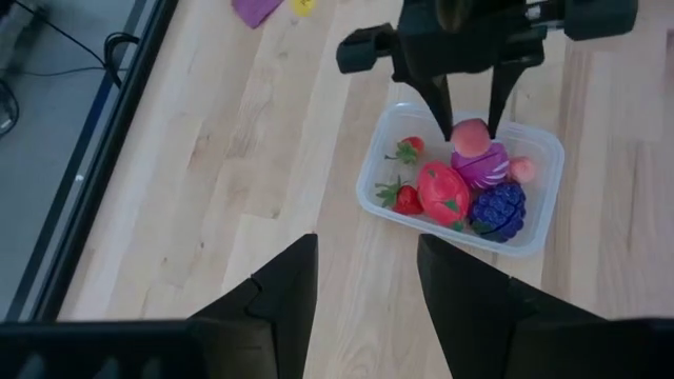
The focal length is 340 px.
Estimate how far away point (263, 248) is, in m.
0.39
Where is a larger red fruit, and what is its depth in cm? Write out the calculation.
Location: (443, 188)
Opposite edges: (418, 184), (469, 204)
Span in the image = sqrt((469 - 418)**2 + (204 - 184)**2) = 55 px
Physical span ~ 5.0 cm
Distance from the camera = focal length * physical span / span in the image = 340 * 5.0 / 55 = 30.9 cm
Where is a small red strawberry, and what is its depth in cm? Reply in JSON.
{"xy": [411, 146], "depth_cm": 37.1}
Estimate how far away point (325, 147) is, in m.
0.41
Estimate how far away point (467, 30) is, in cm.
17.0
